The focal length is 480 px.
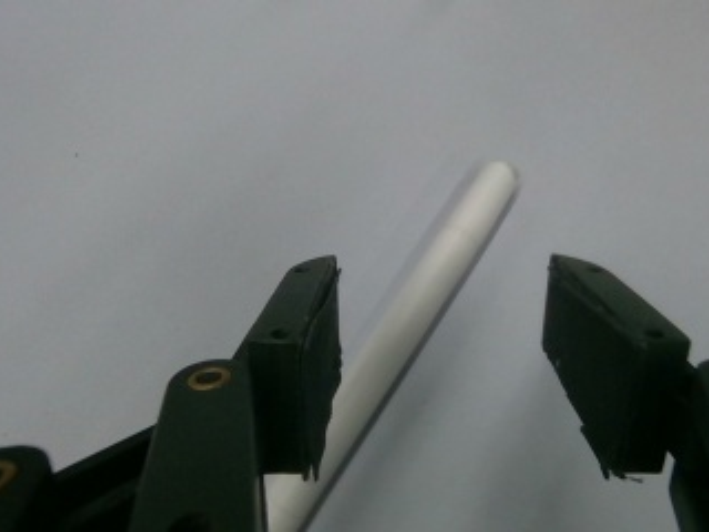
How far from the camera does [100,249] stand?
0.584 feet

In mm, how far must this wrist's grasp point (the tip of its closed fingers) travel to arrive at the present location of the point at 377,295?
44

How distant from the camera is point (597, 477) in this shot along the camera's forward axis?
0.415 feet

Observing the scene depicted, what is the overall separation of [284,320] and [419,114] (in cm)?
12.4

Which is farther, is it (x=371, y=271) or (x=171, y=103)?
(x=171, y=103)

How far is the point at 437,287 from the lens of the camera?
0.153m

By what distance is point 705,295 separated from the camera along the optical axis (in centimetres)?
13.8

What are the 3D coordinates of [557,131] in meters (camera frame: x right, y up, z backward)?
(0.072, 0.048, -0.165)

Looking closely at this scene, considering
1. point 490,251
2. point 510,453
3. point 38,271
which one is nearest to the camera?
point 510,453

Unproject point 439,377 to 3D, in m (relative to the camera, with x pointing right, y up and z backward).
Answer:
(0.026, -0.034, -0.143)

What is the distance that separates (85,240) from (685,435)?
187mm

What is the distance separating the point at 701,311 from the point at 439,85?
0.386ft

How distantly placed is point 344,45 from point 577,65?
0.297 feet

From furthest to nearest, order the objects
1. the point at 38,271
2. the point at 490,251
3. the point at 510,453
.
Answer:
the point at 38,271 → the point at 490,251 → the point at 510,453

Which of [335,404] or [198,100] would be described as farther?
[198,100]

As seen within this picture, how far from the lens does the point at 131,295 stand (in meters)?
0.170

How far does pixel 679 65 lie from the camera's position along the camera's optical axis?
167 millimetres

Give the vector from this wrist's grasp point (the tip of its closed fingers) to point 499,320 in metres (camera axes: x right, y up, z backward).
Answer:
(0.026, -0.009, -0.034)

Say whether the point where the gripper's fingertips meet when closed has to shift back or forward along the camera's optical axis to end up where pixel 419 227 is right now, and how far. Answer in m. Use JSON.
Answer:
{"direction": "forward", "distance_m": 0.049}

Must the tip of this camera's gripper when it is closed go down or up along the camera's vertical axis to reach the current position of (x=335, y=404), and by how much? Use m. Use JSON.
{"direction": "down", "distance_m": 0.034}

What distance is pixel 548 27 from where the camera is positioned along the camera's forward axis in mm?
181

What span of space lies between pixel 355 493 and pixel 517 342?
64 millimetres

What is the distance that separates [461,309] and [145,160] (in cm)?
13.1

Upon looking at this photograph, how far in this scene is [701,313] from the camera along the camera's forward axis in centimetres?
13.6

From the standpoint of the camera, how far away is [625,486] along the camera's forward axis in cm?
12.5

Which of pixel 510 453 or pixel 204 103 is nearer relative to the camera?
pixel 510 453

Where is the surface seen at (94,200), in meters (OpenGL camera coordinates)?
(-0.096, 0.024, -0.186)
